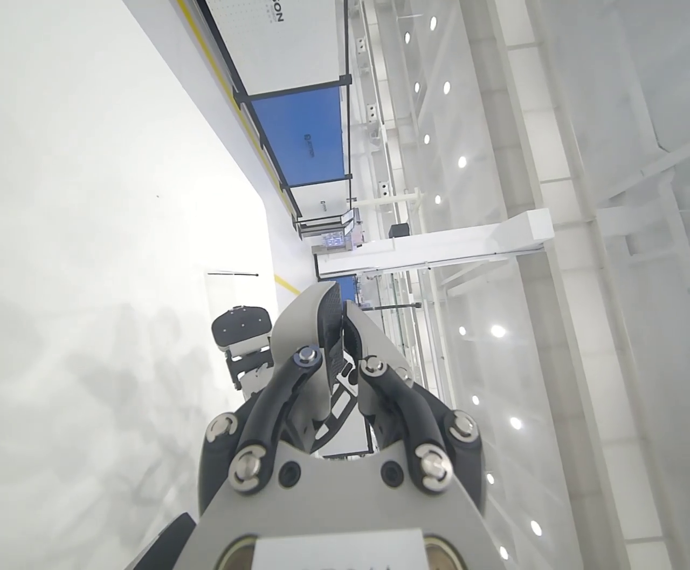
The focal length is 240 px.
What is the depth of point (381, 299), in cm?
485.1
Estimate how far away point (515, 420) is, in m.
3.127
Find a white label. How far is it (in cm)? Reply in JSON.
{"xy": [384, 549], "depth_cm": 4.6}
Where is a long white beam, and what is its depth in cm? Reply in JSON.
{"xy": [525, 232], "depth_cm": 239.3}
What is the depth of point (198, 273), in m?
0.360
